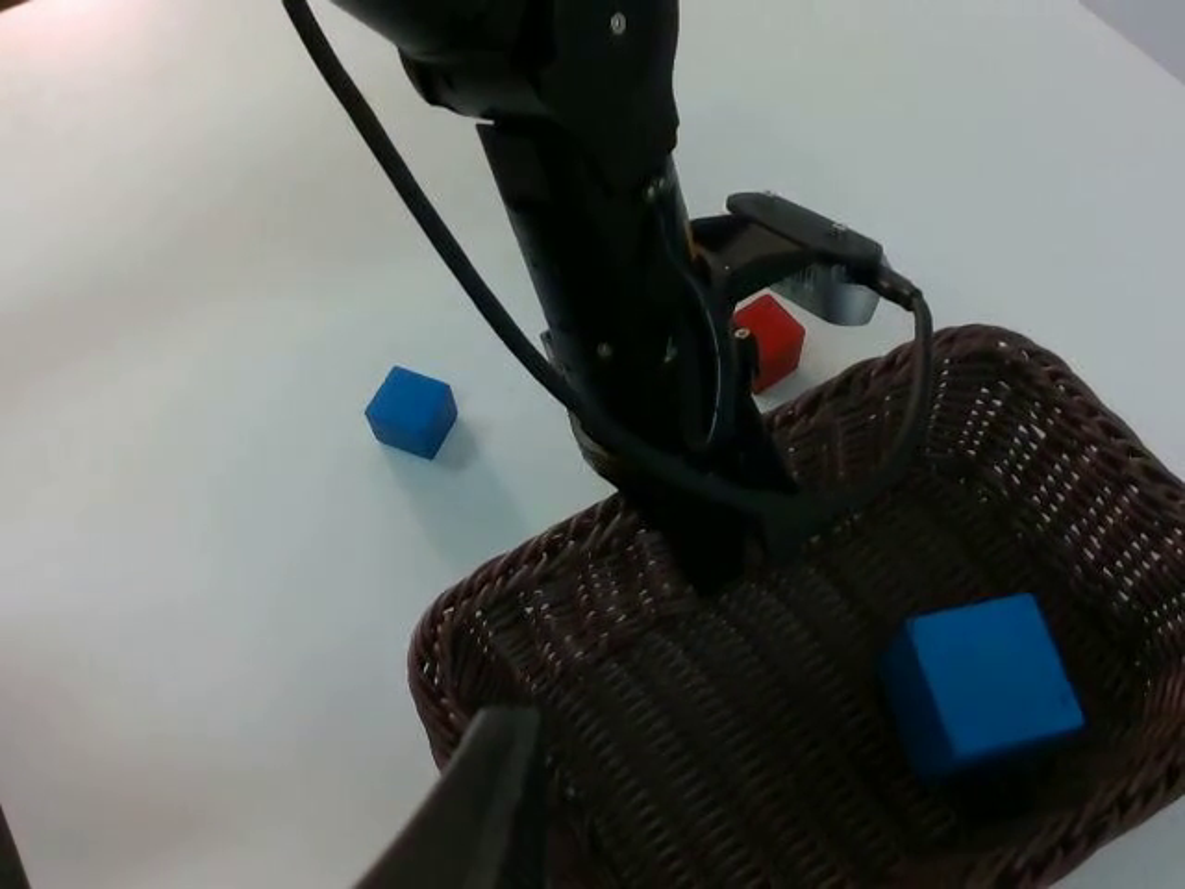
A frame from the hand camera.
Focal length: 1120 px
<question>Loading items starting from the right side of the image, is the red block at (780,334) loaded before or after the small cube at (982,693)?
[1] after
[2] before</question>
<answer>1</answer>
<question>Does hugging the right side of the frame give less or more clearance from the red block at (780,334) than hugging the left side?
[1] more
[2] less</question>
<answer>2</answer>
<question>Which way, left or right in the camera's view, would the basket weave move if kicked on the side turned away from the small cube at (982,693)?
[1] right
[2] left</question>
<answer>1</answer>
<question>In a top-to-bottom list of what's in the photo, would the red block at (780,334) be placed ahead of the basket weave?
[1] no
[2] yes</question>
<answer>2</answer>
